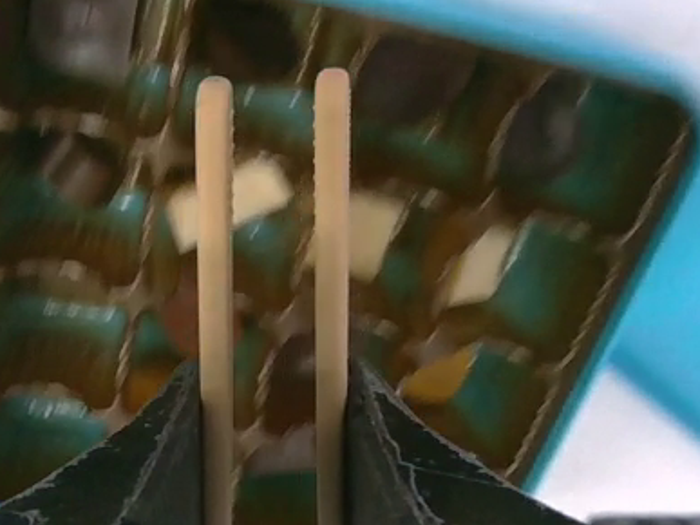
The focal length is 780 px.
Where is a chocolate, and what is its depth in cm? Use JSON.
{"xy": [246, 51], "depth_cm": 19.1}
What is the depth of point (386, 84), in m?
0.20
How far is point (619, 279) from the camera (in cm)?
21.5
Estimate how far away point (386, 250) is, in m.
0.23
